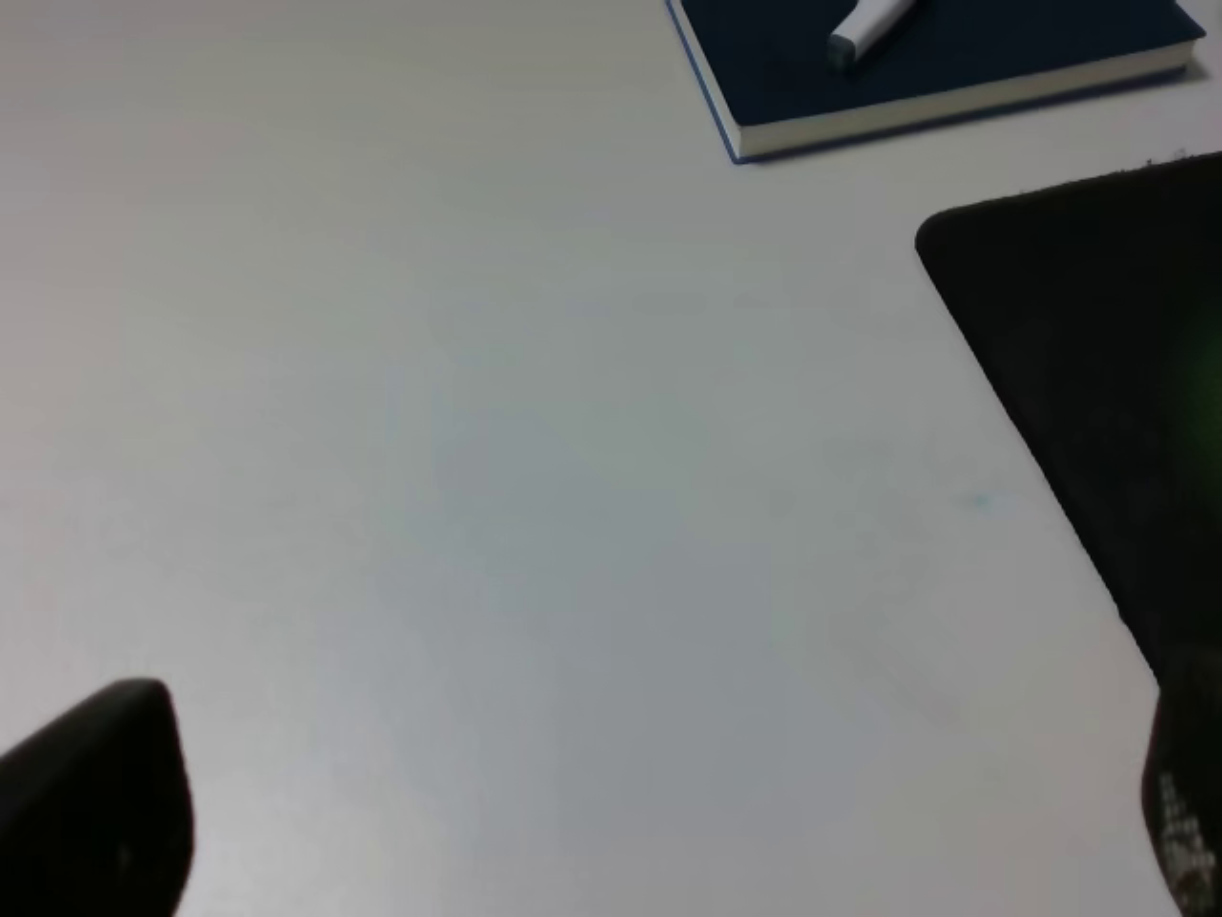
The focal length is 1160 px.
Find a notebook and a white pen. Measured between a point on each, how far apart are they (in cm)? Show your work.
Notebook: pixel (961, 58), depth ≈ 51.0 cm
White pen: pixel (842, 46), depth ≈ 49.9 cm
Difference in the image plane ≈ 5.4 cm
Depth difference = 51.0 − 49.9 = 1.1 cm
Straight-line distance = √(difference in the image plane² + depth difference²) = √(5.4² + 1.1²) = 5.5 cm
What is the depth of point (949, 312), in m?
0.46
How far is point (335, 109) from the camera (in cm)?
52.7
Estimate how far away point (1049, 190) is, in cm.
48.4
